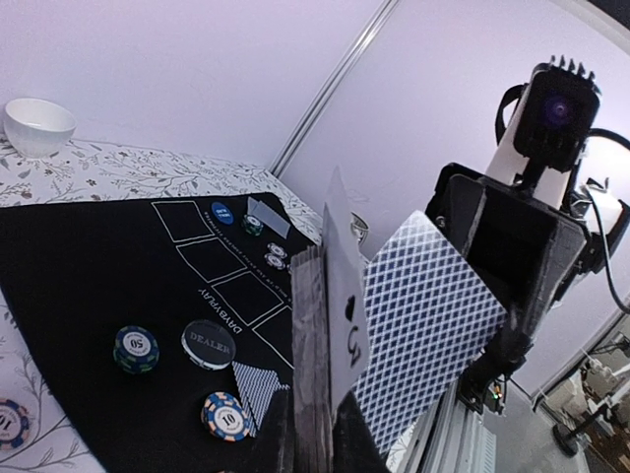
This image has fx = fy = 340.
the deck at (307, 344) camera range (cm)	9.0
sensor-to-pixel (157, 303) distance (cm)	33.6
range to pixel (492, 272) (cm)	17.9
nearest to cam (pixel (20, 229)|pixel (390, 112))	pixel (20, 229)
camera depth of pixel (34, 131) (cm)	32.4
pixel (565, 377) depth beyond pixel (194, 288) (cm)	26.6
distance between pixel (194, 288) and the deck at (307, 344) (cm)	33.7
